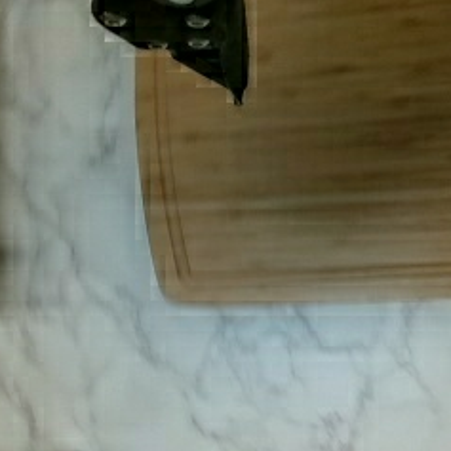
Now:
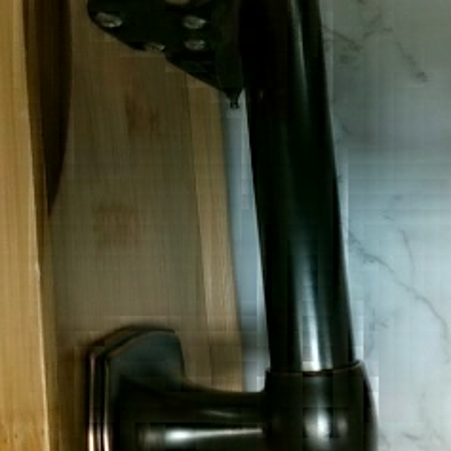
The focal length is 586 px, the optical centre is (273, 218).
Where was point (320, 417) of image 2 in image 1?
out of view
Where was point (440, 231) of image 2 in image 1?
[73, 202]
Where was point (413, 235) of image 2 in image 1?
[61, 204]
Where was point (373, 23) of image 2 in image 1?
[47, 98]
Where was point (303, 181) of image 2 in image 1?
out of view
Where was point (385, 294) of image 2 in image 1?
[45, 234]
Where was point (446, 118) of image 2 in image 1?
[79, 147]
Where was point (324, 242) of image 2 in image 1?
out of view
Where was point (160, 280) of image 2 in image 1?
out of view
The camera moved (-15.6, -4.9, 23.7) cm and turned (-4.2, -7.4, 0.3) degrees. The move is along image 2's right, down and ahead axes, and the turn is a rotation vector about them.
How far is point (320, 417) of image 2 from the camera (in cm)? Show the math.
Same point in image 1: out of view, so can't triangulate
Depth by eye ~ 13.7 cm
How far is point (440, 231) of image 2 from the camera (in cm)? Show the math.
Same point in image 1: (73, 202)
Lens distortion: small
Corrected for the turn = (73, 202) rotated by (4.2, 7.4, -0.3) degrees = (154, 161)
Shift in x = 154 - 440 = -286 px
Pixels from centre = 154 - 273 = -119 px
Depth = (focal length * move right - pixels from centre * move ahead) / shift = (586 * (-15.6) - (-119) * 23.7) / (-286) = (-9141.6 - (-2820.3)) / (-286) = -6321.3 / (-286) = 22.1 cm
